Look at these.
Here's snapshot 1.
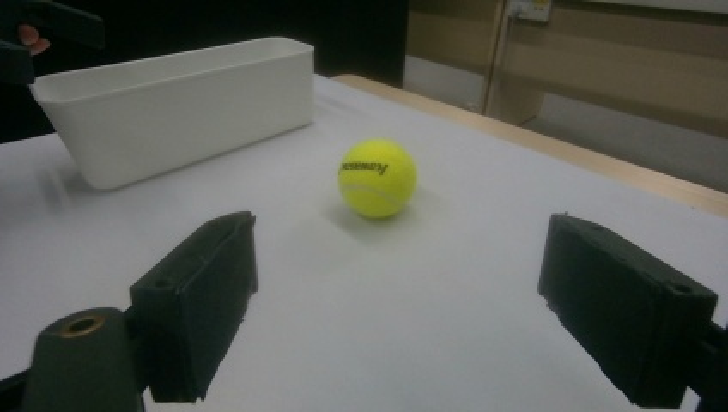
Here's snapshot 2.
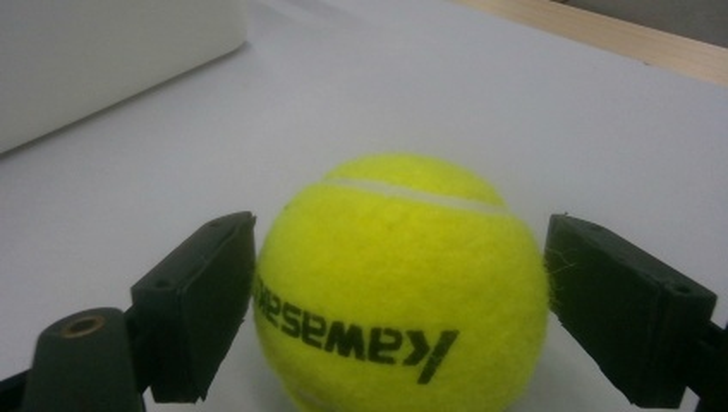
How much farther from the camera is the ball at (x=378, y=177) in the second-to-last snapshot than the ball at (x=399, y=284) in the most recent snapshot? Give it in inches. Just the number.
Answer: 9.3
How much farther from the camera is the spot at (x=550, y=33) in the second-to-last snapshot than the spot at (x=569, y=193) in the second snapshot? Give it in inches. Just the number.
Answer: 52.9
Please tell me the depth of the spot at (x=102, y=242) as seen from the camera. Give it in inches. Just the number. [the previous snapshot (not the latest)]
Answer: 12.2
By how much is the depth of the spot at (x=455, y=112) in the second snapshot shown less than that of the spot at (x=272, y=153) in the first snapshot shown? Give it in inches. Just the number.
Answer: 9.4
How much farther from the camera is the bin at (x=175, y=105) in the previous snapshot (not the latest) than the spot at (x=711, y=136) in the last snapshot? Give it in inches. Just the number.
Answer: 7.8
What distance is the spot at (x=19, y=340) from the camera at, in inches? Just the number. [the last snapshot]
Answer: 4.9
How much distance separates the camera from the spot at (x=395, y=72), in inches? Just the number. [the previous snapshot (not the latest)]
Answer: 62.1
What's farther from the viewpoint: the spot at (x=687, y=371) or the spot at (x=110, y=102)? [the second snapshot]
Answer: spot at (x=110, y=102)
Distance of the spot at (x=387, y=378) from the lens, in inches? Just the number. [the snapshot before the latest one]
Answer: 8.5
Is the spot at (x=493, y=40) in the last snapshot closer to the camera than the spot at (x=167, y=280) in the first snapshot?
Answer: nope
